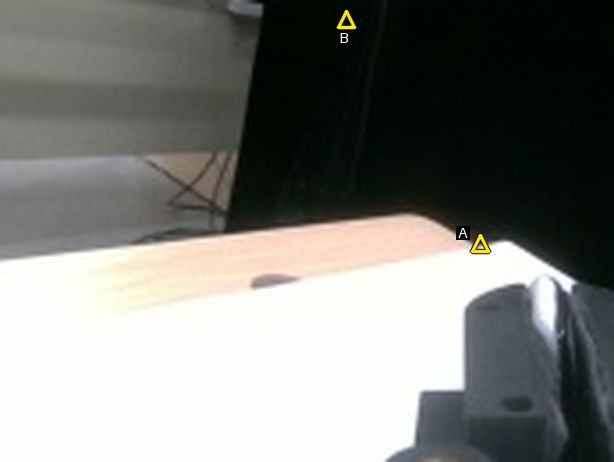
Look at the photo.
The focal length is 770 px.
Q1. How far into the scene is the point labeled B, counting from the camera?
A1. 4.6ft.

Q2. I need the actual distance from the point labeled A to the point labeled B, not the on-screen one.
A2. Roughly 1.6ft in a straight line.

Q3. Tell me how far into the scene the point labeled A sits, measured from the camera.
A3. 4.8ft from the camera.

